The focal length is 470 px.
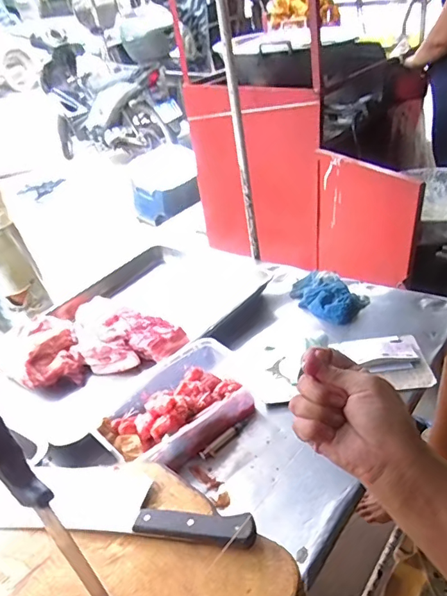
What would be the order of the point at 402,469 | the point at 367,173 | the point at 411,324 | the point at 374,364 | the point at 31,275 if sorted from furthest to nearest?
the point at 31,275 > the point at 367,173 > the point at 411,324 > the point at 374,364 > the point at 402,469

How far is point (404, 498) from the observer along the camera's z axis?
0.336 metres

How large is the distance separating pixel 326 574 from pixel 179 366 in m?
0.784

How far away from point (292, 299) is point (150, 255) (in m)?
0.388

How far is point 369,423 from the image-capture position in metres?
0.344

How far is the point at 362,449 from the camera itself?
13.71 inches

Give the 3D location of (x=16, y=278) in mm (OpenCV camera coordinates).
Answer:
(-716, -52, 1782)

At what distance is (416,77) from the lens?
1.983 meters

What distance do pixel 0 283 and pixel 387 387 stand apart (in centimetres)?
171.2

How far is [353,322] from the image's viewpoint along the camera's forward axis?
3.158ft

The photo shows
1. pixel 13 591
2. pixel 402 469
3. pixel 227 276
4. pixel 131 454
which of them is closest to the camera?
pixel 402 469

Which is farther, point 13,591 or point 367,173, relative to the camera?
point 367,173

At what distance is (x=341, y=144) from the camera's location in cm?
183.0

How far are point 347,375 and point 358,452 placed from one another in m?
0.064

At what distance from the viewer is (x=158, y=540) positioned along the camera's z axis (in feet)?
1.639

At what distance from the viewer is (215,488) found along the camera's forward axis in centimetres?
66.7

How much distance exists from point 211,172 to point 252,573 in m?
1.724

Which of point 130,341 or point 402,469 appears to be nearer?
point 402,469

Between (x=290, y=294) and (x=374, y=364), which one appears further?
(x=290, y=294)

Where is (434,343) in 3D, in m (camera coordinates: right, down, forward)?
(0.402, 0.086, 0.858)

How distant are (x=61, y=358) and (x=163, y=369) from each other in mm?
235

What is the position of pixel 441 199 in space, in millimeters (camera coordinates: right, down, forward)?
(800, -353, 1726)

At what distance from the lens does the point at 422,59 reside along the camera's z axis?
1.917 metres
